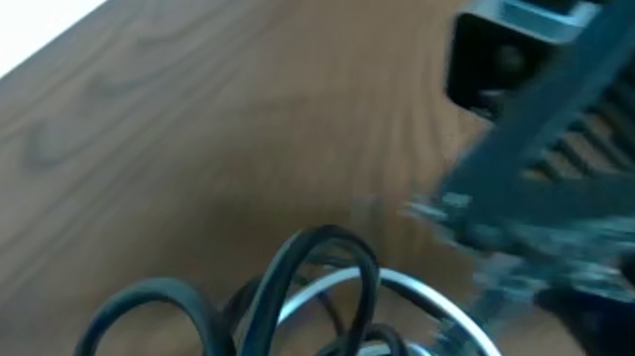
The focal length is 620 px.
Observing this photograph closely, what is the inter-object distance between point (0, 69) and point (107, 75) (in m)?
0.086

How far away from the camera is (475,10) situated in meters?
0.199

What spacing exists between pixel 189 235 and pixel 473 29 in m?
0.245

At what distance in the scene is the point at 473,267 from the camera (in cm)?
41.0

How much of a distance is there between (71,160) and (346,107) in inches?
8.65

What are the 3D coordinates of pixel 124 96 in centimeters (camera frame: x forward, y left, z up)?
(48.2, 15.5, 6.6)

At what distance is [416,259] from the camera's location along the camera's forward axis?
40.8 cm

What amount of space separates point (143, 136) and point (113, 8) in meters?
0.187

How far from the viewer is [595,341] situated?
0.635ft

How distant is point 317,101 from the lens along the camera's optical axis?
1.674 feet

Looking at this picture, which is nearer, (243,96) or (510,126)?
(510,126)

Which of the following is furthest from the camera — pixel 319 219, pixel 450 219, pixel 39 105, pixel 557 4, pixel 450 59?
pixel 39 105

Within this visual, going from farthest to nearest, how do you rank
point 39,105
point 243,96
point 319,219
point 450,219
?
point 243,96, point 39,105, point 319,219, point 450,219

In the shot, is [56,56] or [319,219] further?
[56,56]

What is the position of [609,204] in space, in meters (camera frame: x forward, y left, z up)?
(0.103, -0.045, -0.004)

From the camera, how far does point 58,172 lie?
41.3 cm

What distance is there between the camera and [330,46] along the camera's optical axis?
0.571 m

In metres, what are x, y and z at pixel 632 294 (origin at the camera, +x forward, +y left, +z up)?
(0.200, -0.094, -0.036)

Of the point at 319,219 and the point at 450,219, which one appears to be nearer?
the point at 450,219

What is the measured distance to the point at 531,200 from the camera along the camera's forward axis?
4.15 inches

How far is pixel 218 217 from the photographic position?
0.407 m

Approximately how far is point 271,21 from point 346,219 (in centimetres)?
24.8

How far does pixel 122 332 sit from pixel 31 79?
0.255 metres
